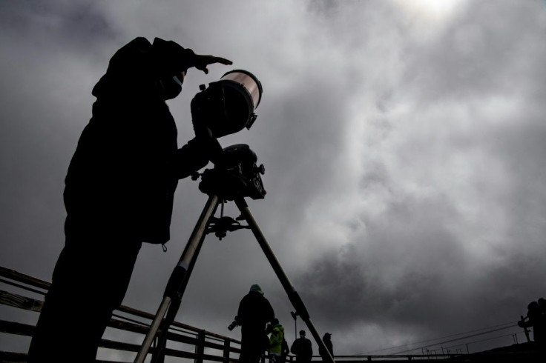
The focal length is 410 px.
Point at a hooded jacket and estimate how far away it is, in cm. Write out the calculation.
Position in the image: (130, 149)
Edge pixels: (111, 235), (156, 39)
Size in the image = √((156 - 111)² + (235 - 39)²) = 201 px
True size ≈ 95.0 cm
Depth = focal length · true size / size in the image = 410 · 95.0 / 201 = 193.8 cm
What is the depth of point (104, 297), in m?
1.771
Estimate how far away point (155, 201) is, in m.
1.976
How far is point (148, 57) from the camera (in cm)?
205.6
